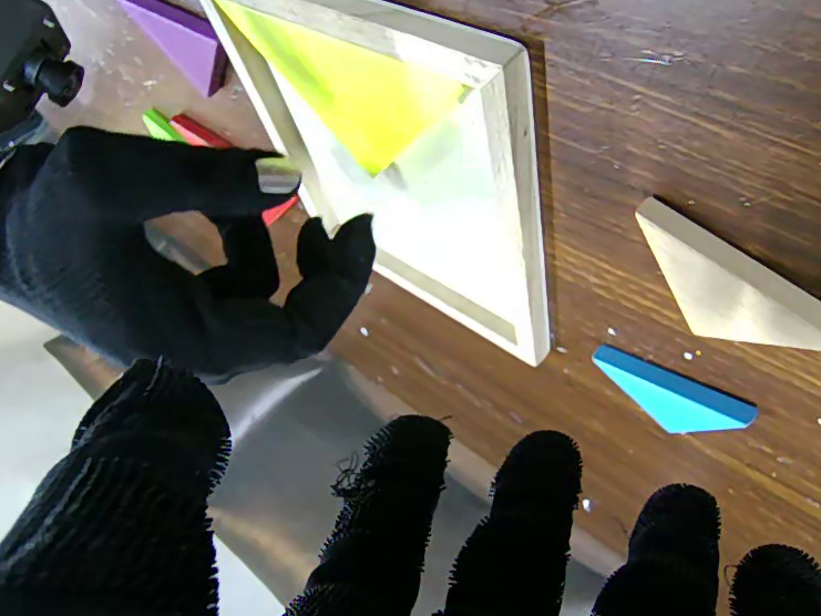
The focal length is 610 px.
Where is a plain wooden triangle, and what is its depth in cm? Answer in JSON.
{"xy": [741, 297], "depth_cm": 17.5}
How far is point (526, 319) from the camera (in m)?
0.272
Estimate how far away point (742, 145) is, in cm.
14.7
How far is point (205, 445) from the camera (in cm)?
8.9
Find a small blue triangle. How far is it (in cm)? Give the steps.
Position in the image: (671, 394)
Edge pixels: (605, 374), (738, 429)
Size in the image = sqrt((738 - 605)^2 + (429 - 374)^2) = 144 px
Actual size ≈ 5.8 cm
Depth = focal length * actual size / size in the image = 610 * 5.8 / 144 = 24.6 cm
